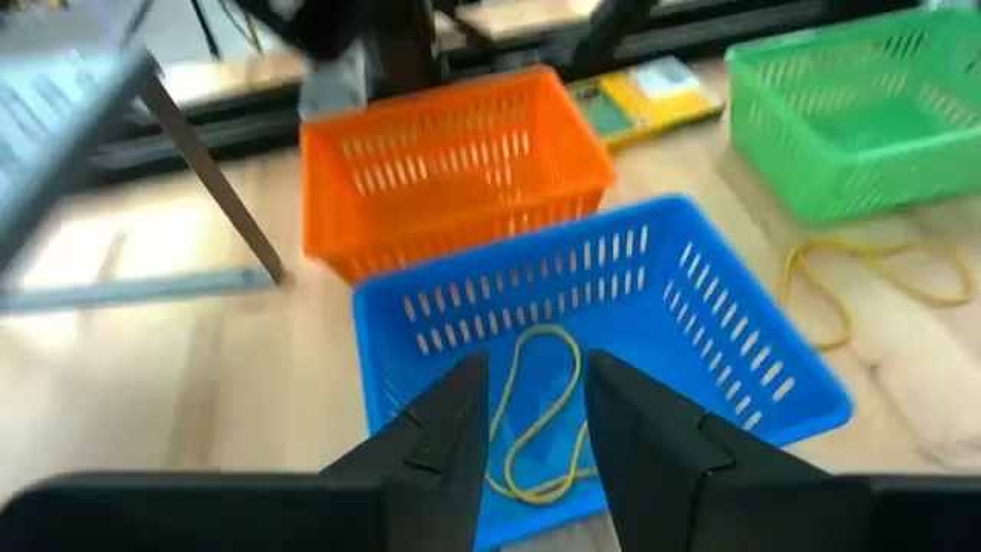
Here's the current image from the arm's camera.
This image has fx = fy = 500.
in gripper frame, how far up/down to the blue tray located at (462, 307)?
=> Down by 1.4 inches.
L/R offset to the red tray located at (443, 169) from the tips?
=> Left by 1.8 inches.
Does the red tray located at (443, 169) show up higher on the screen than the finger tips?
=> Yes.
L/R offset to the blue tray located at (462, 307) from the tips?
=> Left by 1.0 inches.
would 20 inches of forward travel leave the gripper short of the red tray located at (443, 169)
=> No.
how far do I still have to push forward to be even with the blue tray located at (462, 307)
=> 4.5 inches.
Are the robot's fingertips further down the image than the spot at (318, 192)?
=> Yes.
